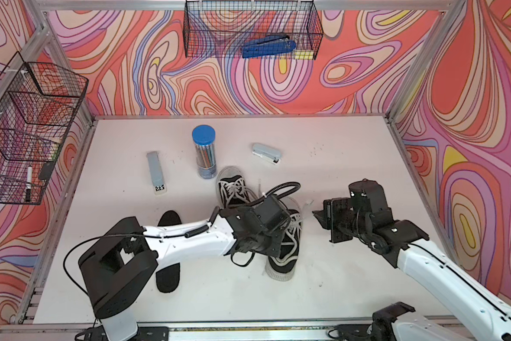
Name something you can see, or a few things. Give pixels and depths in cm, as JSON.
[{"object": "grey blue stapler", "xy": [270, 154], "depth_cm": 106.4}, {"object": "blue object in basket", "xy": [283, 43], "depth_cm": 88.2}, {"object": "grey remote control", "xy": [157, 176], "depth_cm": 97.6}]
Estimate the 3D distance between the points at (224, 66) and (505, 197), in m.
0.859
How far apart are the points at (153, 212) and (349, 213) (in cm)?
56.6
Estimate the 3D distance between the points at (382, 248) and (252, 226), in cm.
24.6
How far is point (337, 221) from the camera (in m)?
0.726
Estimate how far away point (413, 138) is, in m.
1.133
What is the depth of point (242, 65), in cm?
110.1
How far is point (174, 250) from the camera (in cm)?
49.1
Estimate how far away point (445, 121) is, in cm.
96.0
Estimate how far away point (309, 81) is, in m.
1.157
